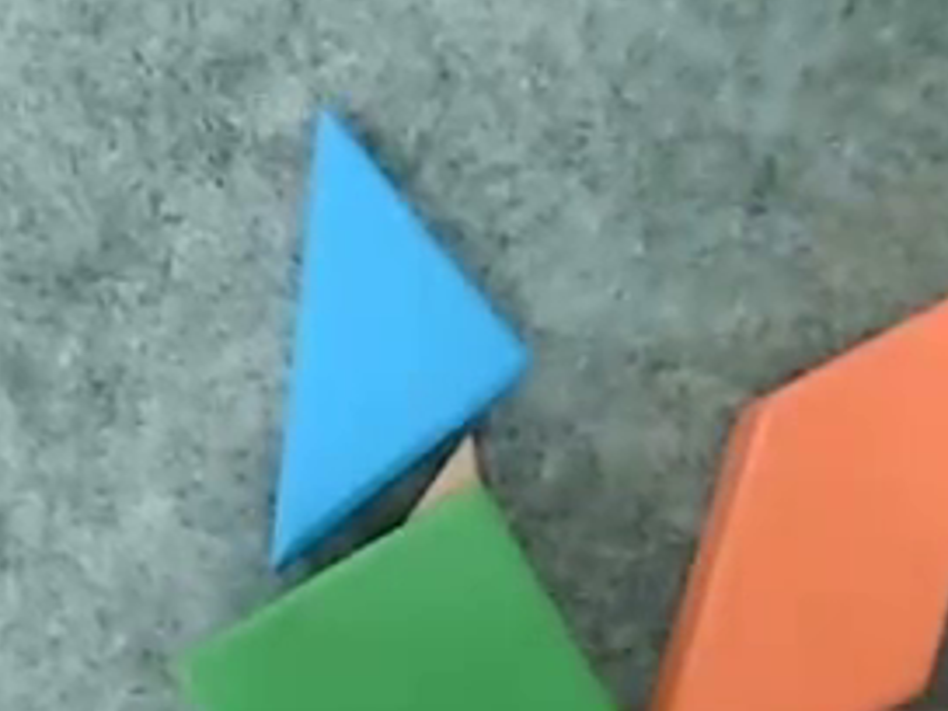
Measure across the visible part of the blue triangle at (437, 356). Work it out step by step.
Real span ~ 2.2 cm
Edge pixels: (293, 340), (525, 366)
Span in pixels = sqrt((525 - 293)**2 + (366 - 340)**2) = 233 px
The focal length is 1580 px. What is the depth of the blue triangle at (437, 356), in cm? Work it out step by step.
Depth = focal length * real span / span in pixels = 1580 * 2.2 / 233 = 14.9 cm
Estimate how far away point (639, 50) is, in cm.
15.5
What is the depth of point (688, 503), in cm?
15.6
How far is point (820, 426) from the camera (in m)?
0.148
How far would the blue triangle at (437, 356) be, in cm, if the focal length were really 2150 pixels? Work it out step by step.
Depth = focal length * real span / span in pixels = 2150 * 2.2 / 233 = 20.3 cm
